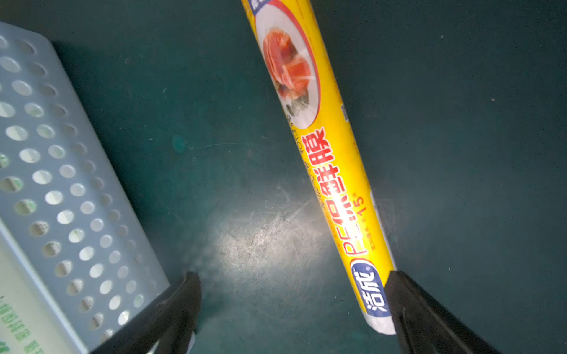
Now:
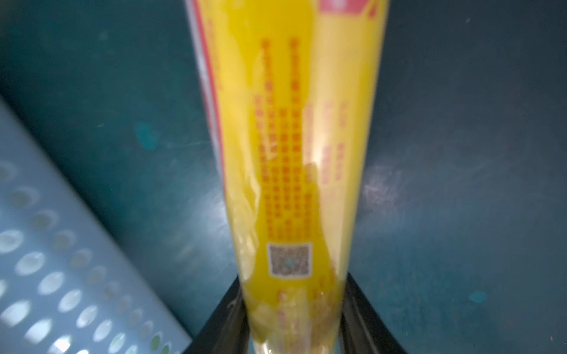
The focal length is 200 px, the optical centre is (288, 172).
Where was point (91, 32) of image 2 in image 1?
[157, 89]
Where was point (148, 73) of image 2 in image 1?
[185, 107]
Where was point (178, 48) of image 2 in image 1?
[203, 95]
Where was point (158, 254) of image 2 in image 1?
[173, 234]
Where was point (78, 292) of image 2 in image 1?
[120, 250]
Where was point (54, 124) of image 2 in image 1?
[121, 140]
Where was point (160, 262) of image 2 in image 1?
[173, 241]
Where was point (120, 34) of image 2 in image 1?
[173, 89]
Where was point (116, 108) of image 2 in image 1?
[163, 128]
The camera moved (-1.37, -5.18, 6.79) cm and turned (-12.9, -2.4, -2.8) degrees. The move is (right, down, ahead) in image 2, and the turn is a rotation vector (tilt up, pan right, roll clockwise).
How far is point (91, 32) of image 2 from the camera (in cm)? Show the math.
Same point in image 1: (157, 89)
Lens distortion: small, but non-square pixels can throw off triangulation
Estimated depth ≈ 8.9 cm
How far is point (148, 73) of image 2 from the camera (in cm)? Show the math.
Same point in image 1: (185, 107)
Lens distortion: small
With the camera's turn undone = (185, 107) rotated by (12.9, 2.4, 2.8) degrees = (190, 49)
Shift in x = 190 - 148 = 42 px
Pixels from centre = 190 - 288 = -98 px
Depth = (focal length × move right - pixels from centre × move ahead) / shift = (200 × (-1.37) - (-98) × 6.79) / 42 = (-274 - (-665.42)) / 42 = 391.42 / 42 = 9.3 cm
